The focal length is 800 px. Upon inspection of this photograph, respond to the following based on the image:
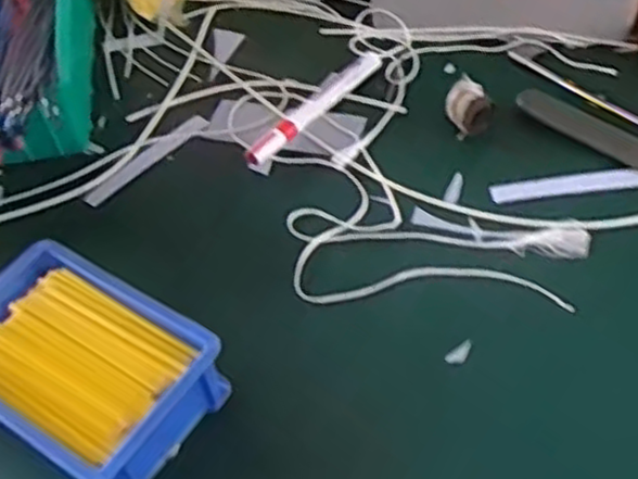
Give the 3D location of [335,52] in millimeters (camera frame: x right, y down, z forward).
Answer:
(18, -163, 688)

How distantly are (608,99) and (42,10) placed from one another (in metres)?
0.45

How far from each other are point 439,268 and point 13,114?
0.960 ft

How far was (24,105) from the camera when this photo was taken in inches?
21.19

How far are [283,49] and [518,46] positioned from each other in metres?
0.20

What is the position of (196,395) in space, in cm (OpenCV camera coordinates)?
(-6.5, 8.6, 45.6)

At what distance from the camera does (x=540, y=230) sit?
0.53 m

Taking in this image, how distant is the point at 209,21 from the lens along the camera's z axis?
0.70 m

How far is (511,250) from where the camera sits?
52.6cm

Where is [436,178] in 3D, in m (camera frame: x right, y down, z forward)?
(0.088, -0.045, 0.574)

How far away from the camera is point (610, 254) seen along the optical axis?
1.689 feet

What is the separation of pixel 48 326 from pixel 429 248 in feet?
0.80

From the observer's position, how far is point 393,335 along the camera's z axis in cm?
50.2

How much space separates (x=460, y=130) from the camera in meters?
0.59

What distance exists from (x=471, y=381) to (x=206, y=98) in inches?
12.55

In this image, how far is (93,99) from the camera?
653 mm

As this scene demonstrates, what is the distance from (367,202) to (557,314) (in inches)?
6.16

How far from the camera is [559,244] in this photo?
52.1 centimetres

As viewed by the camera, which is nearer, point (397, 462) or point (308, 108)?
point (397, 462)
